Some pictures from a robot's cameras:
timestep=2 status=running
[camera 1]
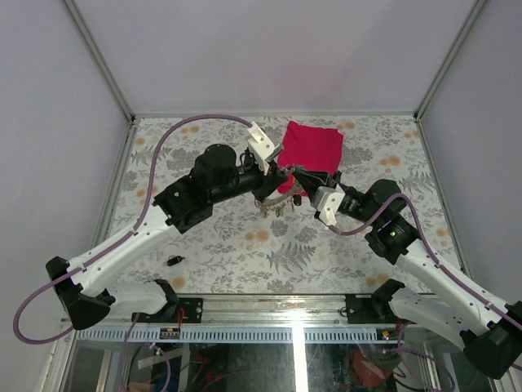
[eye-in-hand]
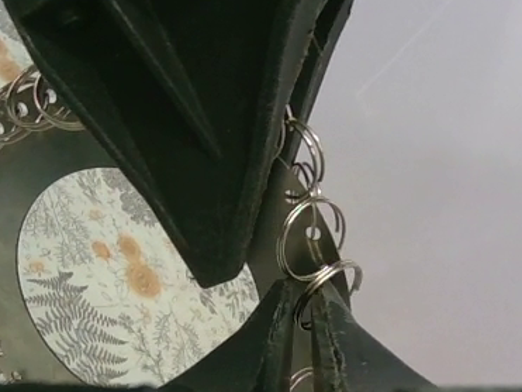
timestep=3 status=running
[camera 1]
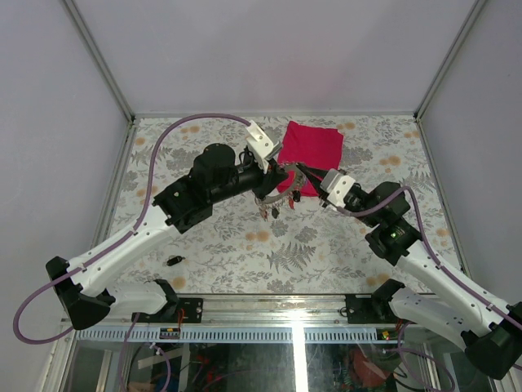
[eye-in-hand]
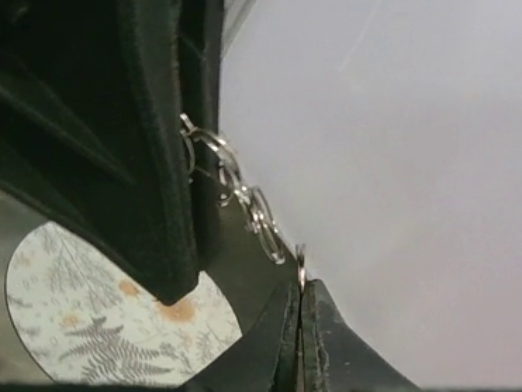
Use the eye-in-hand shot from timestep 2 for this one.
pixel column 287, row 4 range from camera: 109 mm
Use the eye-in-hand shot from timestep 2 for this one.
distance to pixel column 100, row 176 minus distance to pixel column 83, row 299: 120 mm
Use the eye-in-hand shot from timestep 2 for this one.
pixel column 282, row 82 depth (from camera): 120 mm
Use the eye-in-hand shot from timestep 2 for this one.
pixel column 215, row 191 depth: 138 mm
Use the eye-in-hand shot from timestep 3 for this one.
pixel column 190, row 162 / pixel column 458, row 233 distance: 582 mm
